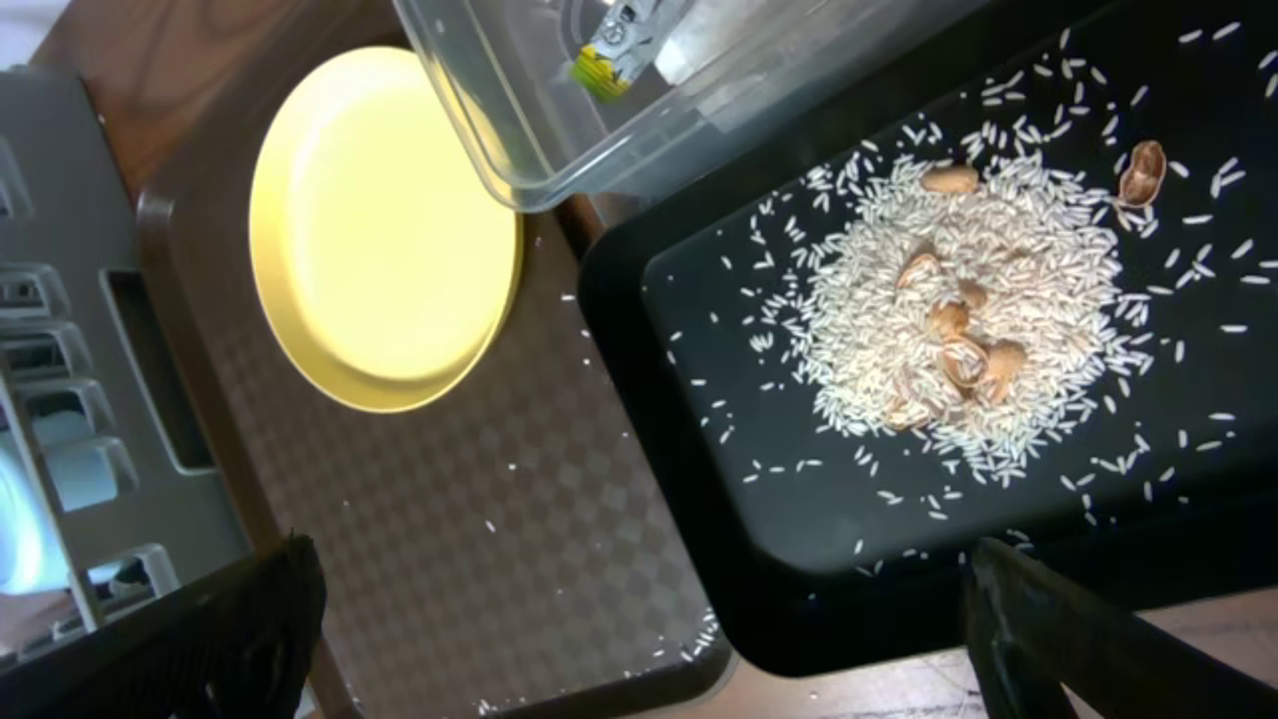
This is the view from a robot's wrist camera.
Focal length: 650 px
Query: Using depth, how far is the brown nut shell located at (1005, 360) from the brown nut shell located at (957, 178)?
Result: About 6.8 centimetres
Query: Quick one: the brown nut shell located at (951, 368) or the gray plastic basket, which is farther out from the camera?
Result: The gray plastic basket
